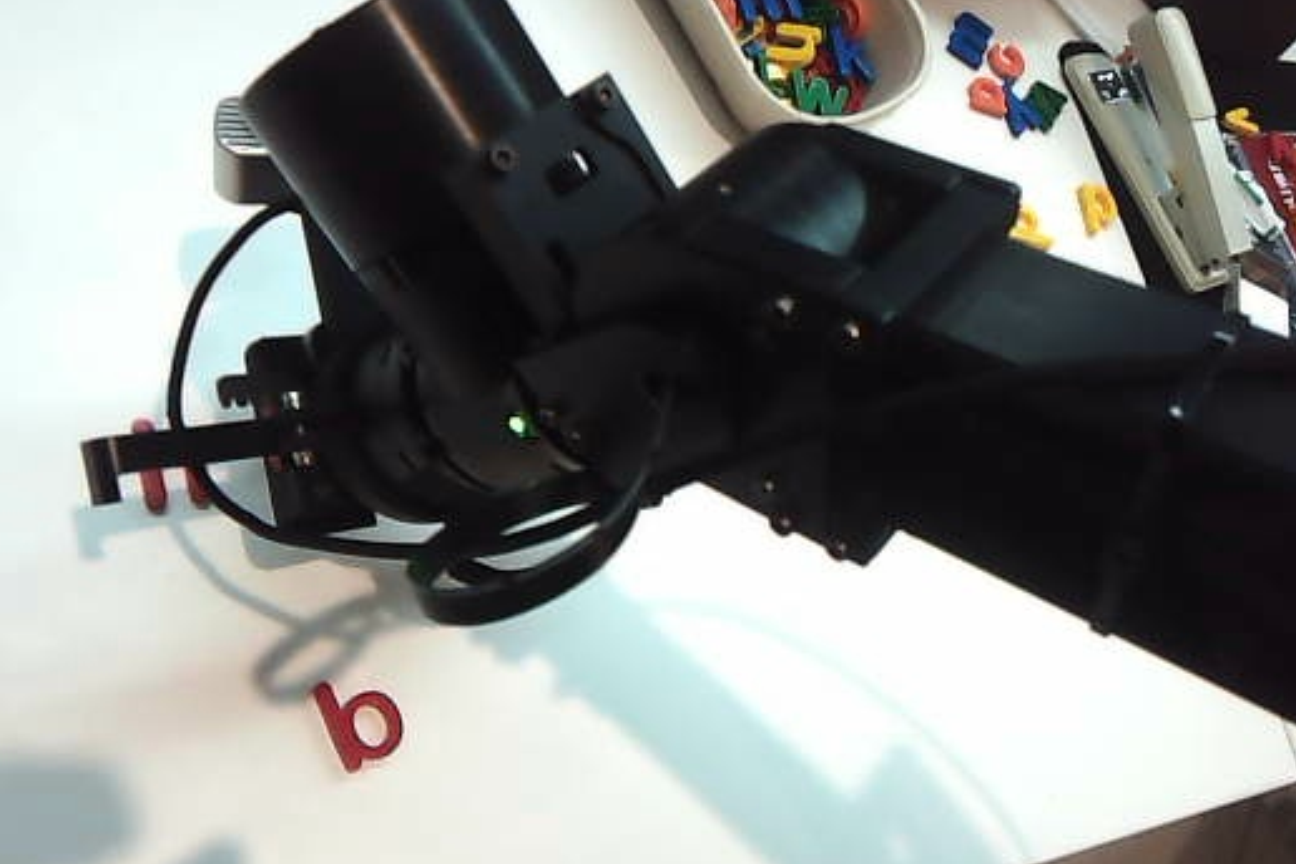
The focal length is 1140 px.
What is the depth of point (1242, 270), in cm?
68.1
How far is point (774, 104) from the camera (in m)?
0.52
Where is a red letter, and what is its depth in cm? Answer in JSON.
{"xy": [355, 749], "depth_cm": 38.8}
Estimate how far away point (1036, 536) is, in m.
0.19
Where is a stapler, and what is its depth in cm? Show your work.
Pixel: (1149, 106)
Edge pixels: (1131, 59), (1225, 284)
Size in pixels = sqrt((1225 - 1131)^2 + (284 - 59)^2) = 244 px
Real size ≈ 14.6 cm
Distance from the camera = focal length * real size / size in pixels = 1140 * 14.6 / 244 = 68.2 cm
